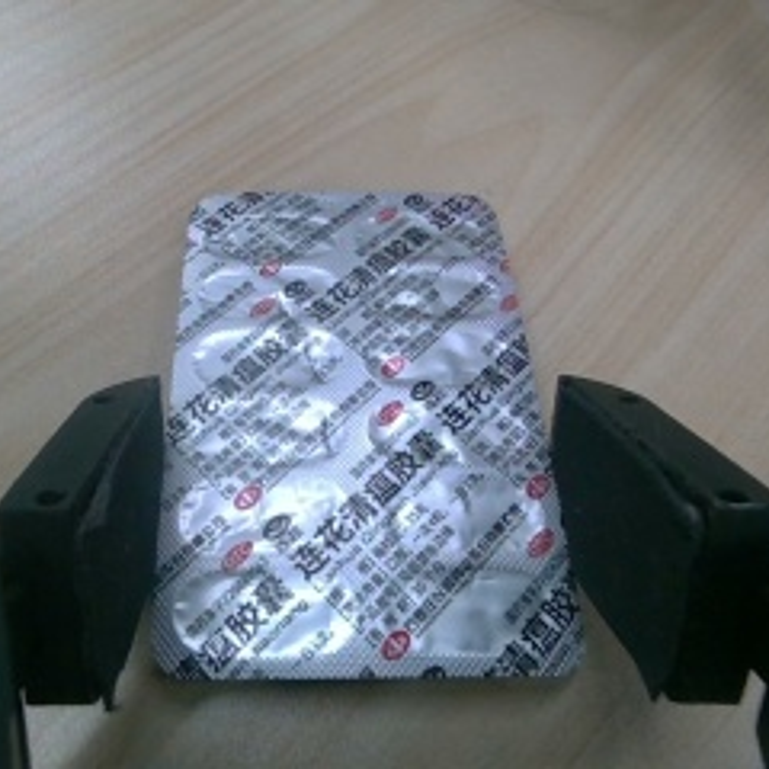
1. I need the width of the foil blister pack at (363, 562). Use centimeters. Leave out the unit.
5.0
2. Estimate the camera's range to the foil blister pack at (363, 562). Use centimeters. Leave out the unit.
8.5
